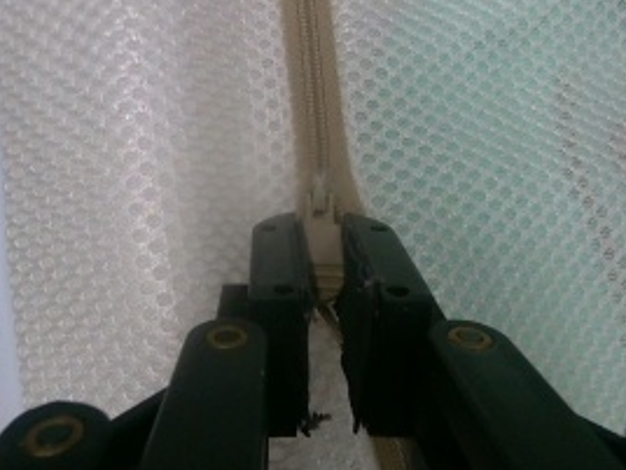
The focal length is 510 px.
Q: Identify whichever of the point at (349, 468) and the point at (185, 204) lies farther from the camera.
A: point at (185, 204)
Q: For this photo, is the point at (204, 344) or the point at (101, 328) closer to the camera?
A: point at (204, 344)
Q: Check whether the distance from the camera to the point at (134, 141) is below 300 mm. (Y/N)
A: Y
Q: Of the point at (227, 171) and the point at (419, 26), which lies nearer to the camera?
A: point at (227, 171)
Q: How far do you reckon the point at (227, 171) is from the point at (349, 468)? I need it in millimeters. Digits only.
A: 69
